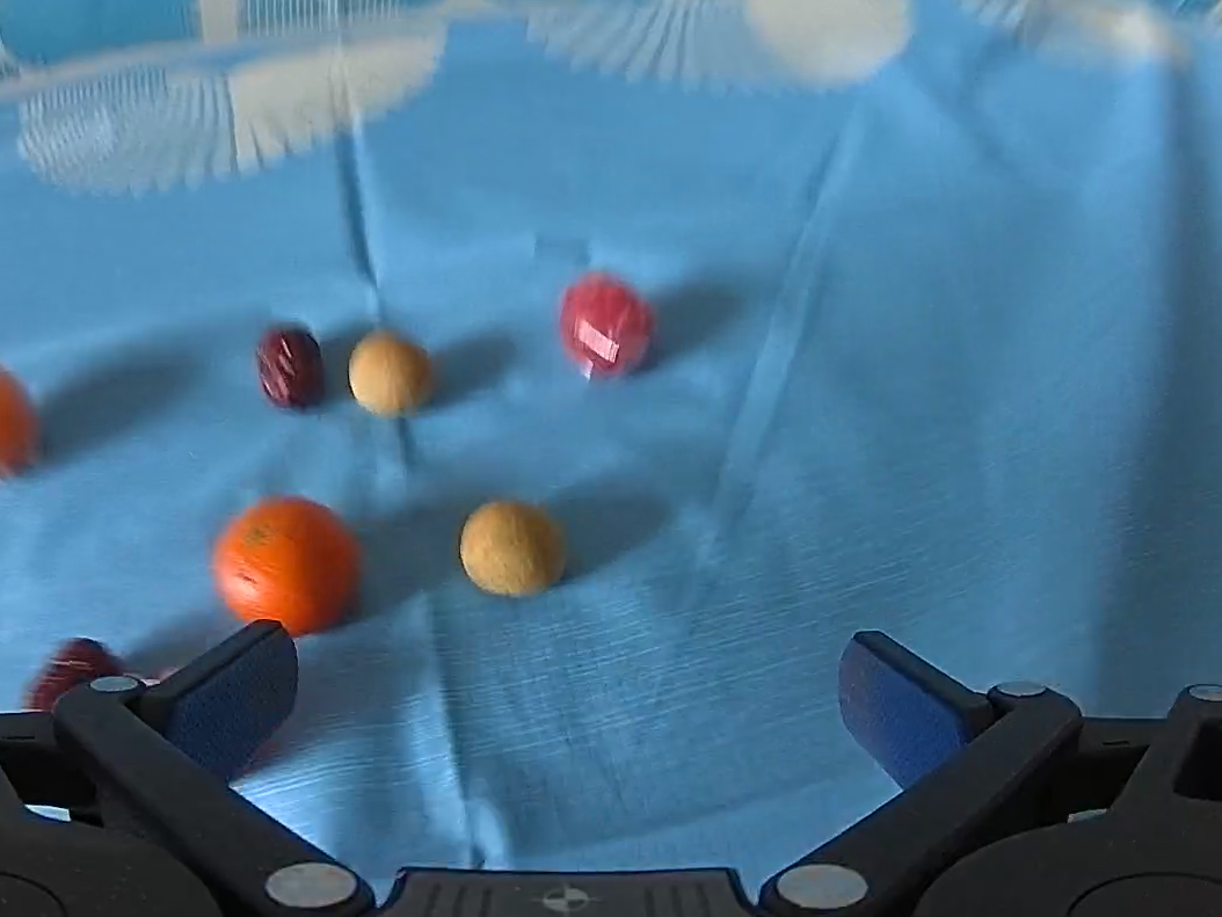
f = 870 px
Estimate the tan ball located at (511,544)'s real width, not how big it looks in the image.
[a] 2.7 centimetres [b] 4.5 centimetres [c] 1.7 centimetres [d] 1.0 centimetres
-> [a]
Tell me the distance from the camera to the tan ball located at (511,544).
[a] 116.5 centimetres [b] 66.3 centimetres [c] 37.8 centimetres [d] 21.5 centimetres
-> [d]
